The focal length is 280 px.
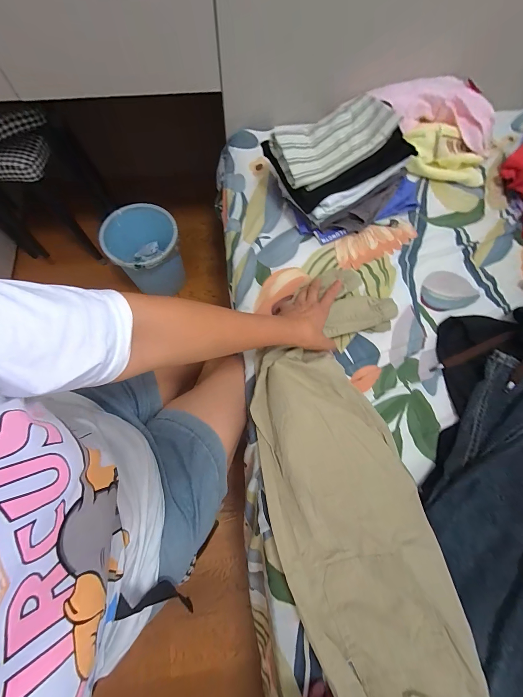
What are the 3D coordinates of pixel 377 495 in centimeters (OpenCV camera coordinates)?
(17.0, 21.6, 41.7)

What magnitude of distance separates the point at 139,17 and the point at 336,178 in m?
0.476

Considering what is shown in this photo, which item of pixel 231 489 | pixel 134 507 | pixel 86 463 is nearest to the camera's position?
pixel 86 463

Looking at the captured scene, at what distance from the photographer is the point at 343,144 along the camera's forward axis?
0.544 meters

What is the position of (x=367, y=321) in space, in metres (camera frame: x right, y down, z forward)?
(0.182, -0.046, 0.486)

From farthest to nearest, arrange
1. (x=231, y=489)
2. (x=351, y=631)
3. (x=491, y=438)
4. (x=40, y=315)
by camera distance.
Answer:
(x=231, y=489)
(x=491, y=438)
(x=351, y=631)
(x=40, y=315)

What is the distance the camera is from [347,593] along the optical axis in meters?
0.404

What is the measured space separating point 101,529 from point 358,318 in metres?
0.446

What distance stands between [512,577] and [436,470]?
0.475ft

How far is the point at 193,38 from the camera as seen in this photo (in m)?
0.567

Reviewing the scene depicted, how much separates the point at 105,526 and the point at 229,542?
783 millimetres

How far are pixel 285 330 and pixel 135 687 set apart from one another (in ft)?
3.368

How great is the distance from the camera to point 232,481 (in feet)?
2.912

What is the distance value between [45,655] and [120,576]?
0.124 metres

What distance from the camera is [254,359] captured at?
0.531 meters

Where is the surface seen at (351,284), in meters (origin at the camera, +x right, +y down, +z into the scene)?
(0.164, -0.117, 0.517)

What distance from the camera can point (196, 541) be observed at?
0.435 m

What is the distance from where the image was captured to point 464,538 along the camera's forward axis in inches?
15.83

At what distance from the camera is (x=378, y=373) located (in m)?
0.517

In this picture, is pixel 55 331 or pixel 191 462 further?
pixel 191 462

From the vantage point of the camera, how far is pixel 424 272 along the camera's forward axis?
580mm

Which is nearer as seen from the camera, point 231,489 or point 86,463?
point 86,463
